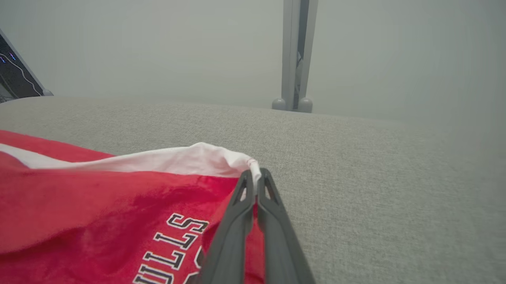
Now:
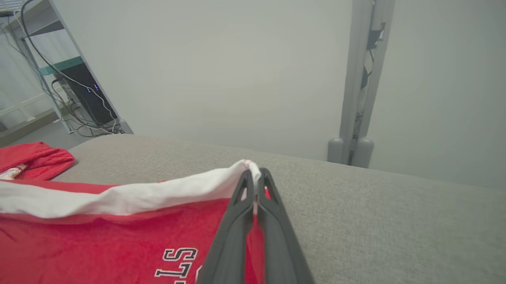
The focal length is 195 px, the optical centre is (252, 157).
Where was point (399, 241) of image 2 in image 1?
[311, 151]
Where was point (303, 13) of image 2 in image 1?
out of view
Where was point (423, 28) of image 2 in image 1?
out of view
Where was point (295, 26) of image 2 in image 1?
out of view
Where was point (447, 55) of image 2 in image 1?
[370, 11]
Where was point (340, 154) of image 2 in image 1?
hidden
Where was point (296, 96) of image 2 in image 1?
[238, 54]
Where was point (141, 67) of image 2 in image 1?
[61, 22]
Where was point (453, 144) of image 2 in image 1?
[377, 100]
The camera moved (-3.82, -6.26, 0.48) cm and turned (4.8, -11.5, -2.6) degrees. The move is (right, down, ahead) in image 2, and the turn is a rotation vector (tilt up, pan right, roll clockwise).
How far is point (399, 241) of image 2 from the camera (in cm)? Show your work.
Same point in image 1: (311, 151)
Lens distortion: small
Without the rotation = (311, 151) rotated by (-4.8, 11.5, 2.6) degrees = (357, 171)
Shift in y = 171 − 241 = -70 px
Pixels from centre = 171 − 157 = 14 px
Depth = (focal length × move down − pixels from centre × move ahead) / shift = (195 × (-6.26) − 14 × 0.48) / (-70) = (-1220.7 − 6.72) / (-70) = -1227.42 / (-70) = 17.5 cm
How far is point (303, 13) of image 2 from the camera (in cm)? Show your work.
Same point in image 1: out of view, so can't triangulate
Depth ≈ 39.6 cm
